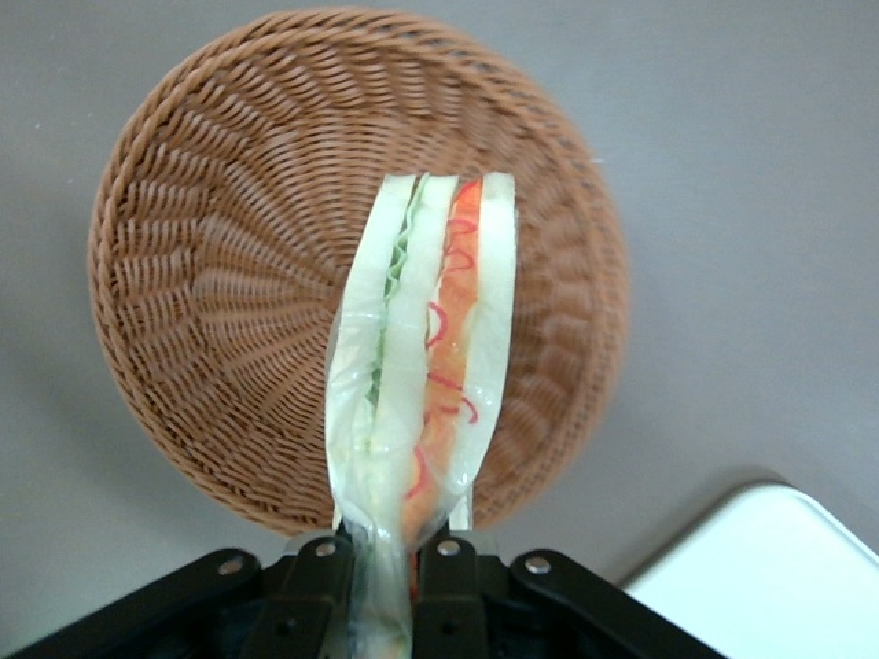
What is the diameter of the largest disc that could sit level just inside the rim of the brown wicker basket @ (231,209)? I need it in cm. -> 26.8 centimetres
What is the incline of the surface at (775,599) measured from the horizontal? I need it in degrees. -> 1°
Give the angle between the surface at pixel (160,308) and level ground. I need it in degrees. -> 59°
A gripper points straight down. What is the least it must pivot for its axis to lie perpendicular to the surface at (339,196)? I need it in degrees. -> 8°
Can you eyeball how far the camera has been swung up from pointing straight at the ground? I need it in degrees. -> 14°
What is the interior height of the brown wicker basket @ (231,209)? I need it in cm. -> 5.1 centimetres
